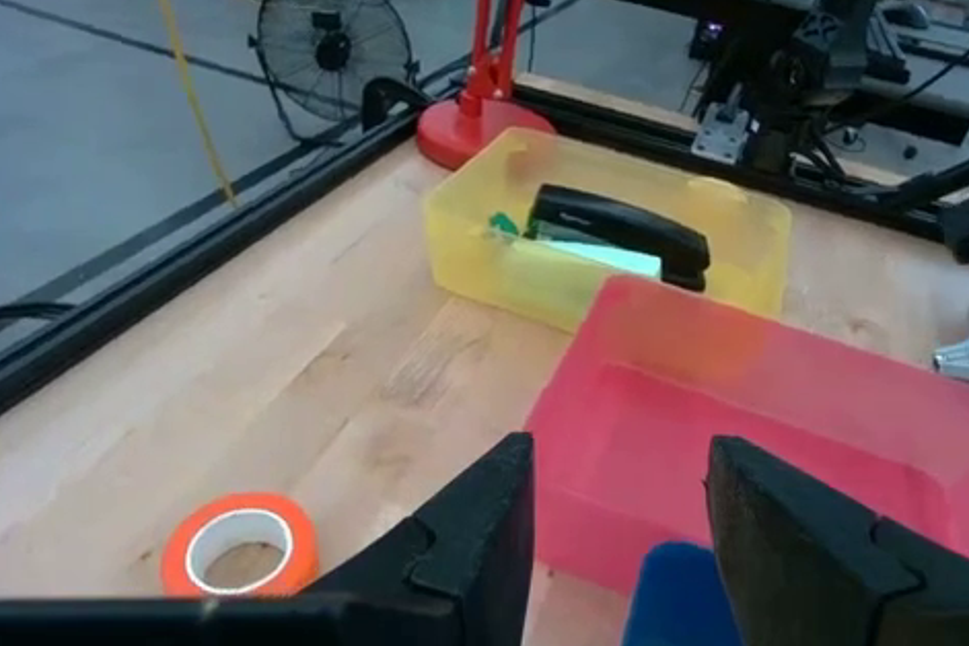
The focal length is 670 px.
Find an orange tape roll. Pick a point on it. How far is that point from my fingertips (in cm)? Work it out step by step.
Where the fingertips would meet: pixel (616, 454), depth ≈ 11.0 cm
Orange tape roll: pixel (245, 517), depth ≈ 30.4 cm
Ahead = object depth − fingertip depth = 30.4 − 11.0 = 19.4 cm
Right of the fingertips ≈ -15.2 cm
Down from the fingertips ≈ 6.3 cm
Straight-line distance = √(ahead² + right² + down²) = √(19.4² + (-15.2)² + 6.3²) = 25.4 cm
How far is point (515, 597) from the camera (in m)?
0.085
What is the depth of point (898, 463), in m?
0.428
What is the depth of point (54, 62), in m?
2.732
